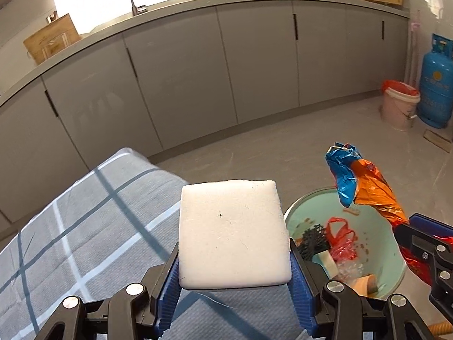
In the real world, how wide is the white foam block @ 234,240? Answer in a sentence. From the image, the width of the white foam block @ 234,240 is estimated at 5.3 cm.
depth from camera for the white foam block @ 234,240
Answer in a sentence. From where the picture was taken, the white foam block @ 234,240 is about 10.5 cm away.
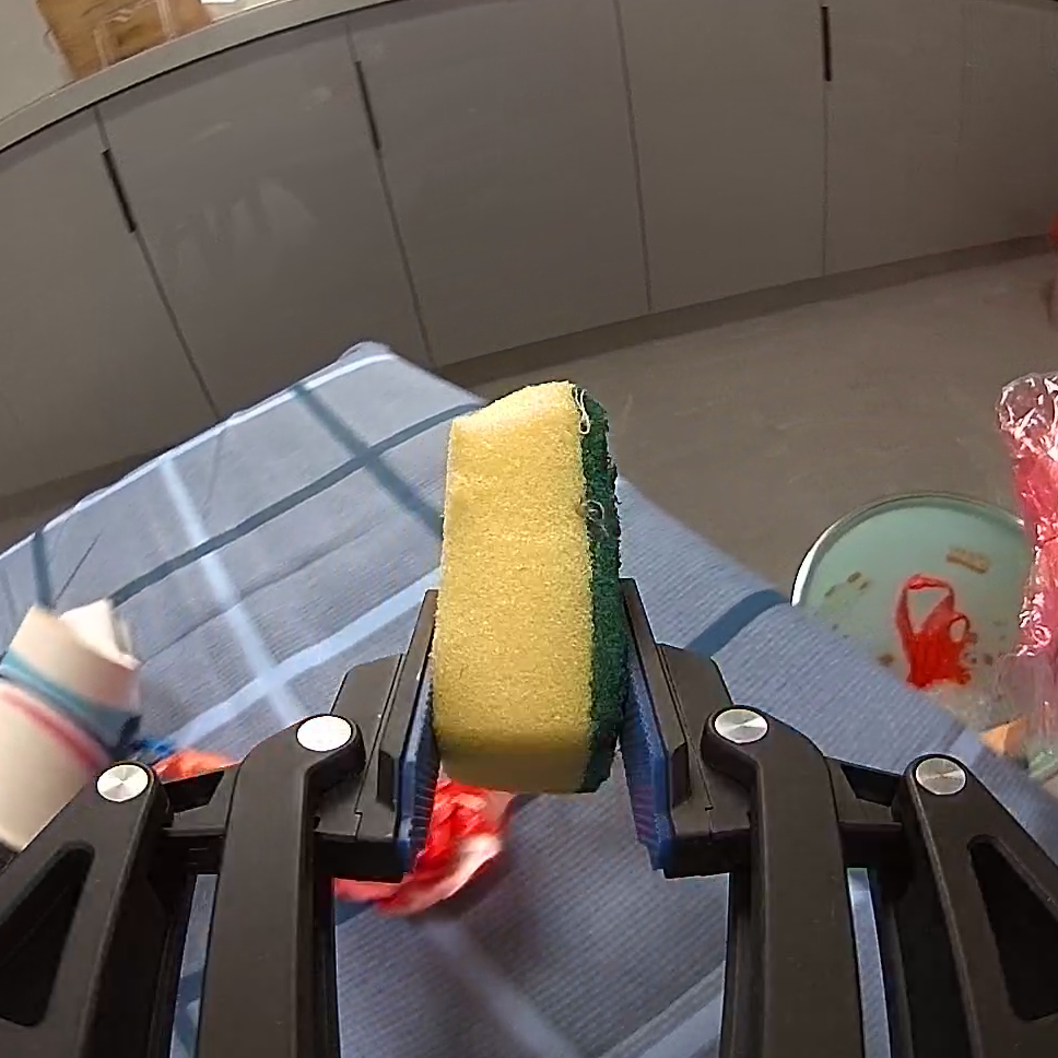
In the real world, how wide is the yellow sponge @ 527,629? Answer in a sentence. From the image, the width of the yellow sponge @ 527,629 is estimated at 2.7 cm.
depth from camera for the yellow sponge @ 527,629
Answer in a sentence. From where the picture was taken, the yellow sponge @ 527,629 is about 9.6 cm away.
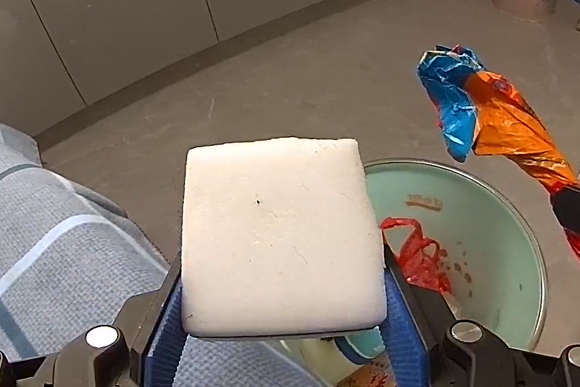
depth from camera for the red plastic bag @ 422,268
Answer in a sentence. From where the picture was taken, the red plastic bag @ 422,268 is about 40.3 cm away.
